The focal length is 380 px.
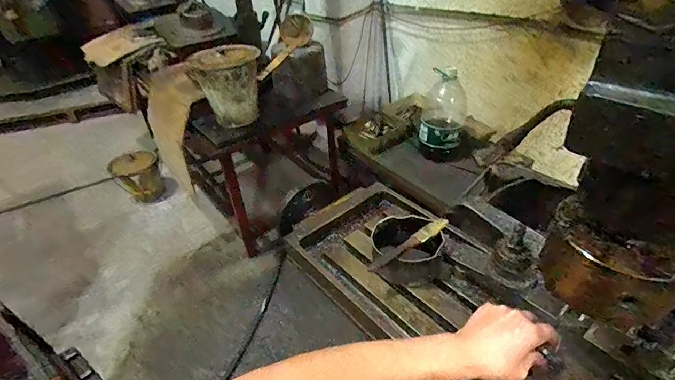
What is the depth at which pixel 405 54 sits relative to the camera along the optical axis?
80.94 inches

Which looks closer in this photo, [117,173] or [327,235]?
[327,235]

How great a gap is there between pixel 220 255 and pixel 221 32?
104.2 cm

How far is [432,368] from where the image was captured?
37.9 centimetres

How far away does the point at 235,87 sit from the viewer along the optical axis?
4.432 ft

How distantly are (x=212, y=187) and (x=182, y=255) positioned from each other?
454 millimetres

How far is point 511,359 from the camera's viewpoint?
1.295ft

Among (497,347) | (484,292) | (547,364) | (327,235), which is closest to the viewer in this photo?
(497,347)

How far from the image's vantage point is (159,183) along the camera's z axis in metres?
2.061

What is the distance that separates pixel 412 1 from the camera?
189.0 cm

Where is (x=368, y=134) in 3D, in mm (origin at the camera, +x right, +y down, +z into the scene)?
(145, -263, 1775)

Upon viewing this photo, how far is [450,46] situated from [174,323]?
1.785 m

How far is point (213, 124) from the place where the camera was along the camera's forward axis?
4.913 feet

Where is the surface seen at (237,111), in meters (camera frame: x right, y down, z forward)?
(-0.374, -0.292, 1.409)

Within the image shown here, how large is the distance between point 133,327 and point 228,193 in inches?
30.32

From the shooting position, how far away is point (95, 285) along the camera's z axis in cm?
179.3

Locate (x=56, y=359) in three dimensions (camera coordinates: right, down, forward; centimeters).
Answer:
(-49.2, 29.7, 66.0)

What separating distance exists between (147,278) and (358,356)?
1.740 meters

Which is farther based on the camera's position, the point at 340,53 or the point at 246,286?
the point at 340,53

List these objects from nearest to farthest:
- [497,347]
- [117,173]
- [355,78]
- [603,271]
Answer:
[603,271]
[497,347]
[117,173]
[355,78]

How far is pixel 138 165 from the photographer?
199.3 cm

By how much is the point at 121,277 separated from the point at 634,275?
196.3 cm

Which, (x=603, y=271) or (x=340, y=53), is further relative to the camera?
(x=340, y=53)
